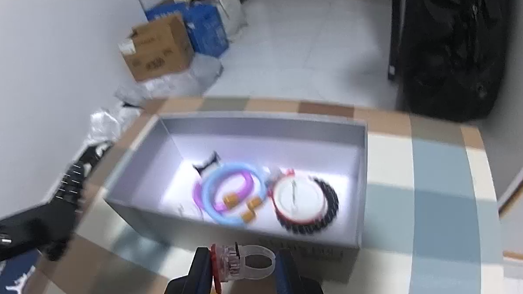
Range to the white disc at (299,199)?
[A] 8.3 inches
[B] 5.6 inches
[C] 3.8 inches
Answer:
[A]
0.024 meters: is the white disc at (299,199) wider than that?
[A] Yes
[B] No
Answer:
[A]
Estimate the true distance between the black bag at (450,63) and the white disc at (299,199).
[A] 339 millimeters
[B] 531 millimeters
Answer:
[A]
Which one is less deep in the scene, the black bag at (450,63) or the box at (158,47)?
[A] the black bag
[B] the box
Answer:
[A]
